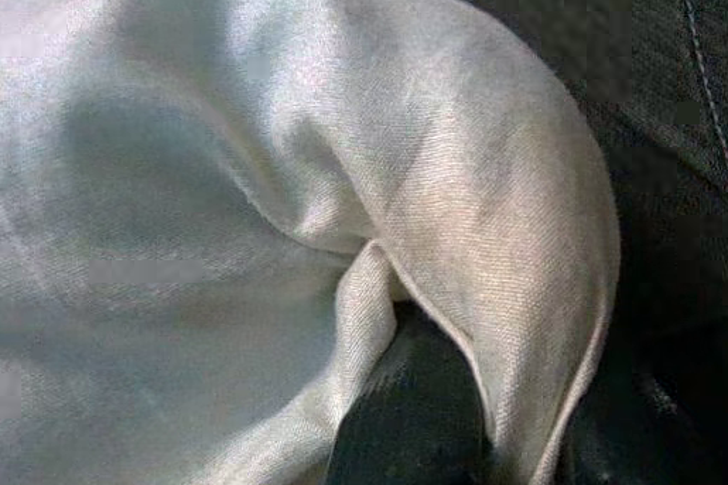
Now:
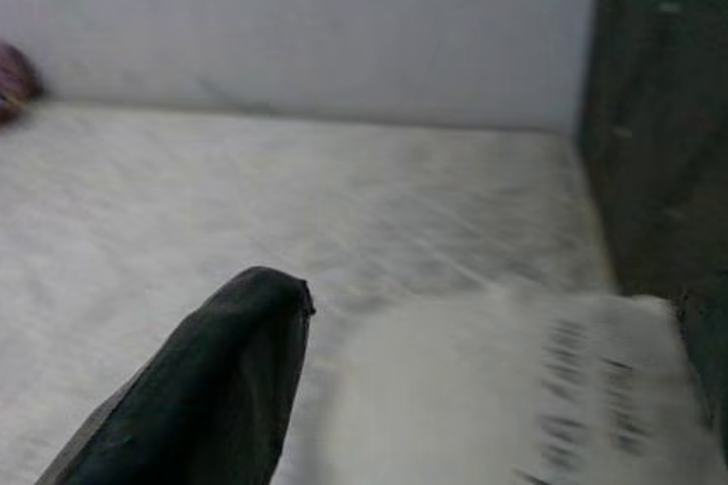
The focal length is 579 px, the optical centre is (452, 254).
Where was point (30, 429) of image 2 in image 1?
out of view
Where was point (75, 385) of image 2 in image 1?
out of view
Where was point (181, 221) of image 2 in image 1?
out of view
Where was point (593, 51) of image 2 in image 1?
out of view
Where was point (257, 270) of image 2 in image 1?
on the gripper
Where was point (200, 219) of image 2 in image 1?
out of view
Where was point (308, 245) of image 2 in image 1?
out of view
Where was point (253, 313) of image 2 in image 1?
on the gripper
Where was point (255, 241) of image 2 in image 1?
out of view
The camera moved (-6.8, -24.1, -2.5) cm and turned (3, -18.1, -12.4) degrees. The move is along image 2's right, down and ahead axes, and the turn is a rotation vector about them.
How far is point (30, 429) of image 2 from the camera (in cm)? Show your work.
In image 1: out of view, so can't triangulate
Estimated depth ~ 56.2 cm
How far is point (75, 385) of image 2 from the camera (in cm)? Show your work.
In image 1: out of view, so can't triangulate
Estimated depth ~ 61.0 cm
